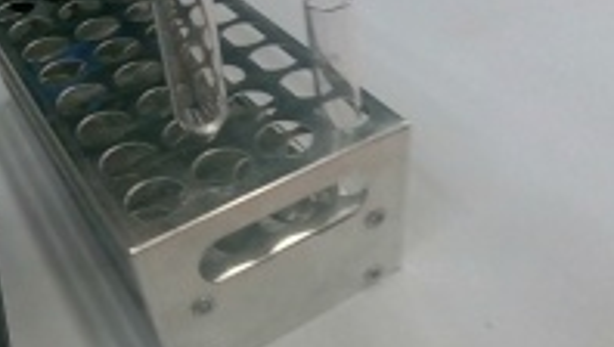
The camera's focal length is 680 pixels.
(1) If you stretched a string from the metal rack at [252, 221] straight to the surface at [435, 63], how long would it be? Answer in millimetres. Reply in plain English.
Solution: I get 213 mm.
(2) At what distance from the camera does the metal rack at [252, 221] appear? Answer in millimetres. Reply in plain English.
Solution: That's 211 mm.
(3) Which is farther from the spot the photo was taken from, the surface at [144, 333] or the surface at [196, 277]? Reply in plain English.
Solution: The surface at [144, 333], it's more distant.
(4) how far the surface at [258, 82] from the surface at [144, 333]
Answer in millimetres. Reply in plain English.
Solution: About 107 mm apart.
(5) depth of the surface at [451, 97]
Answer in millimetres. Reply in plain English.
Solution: Estimated at 363 mm.
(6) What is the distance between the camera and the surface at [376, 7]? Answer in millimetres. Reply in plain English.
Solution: Around 443 mm.
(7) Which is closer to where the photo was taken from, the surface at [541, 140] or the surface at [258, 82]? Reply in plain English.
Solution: The surface at [258, 82] is nearer the lens.
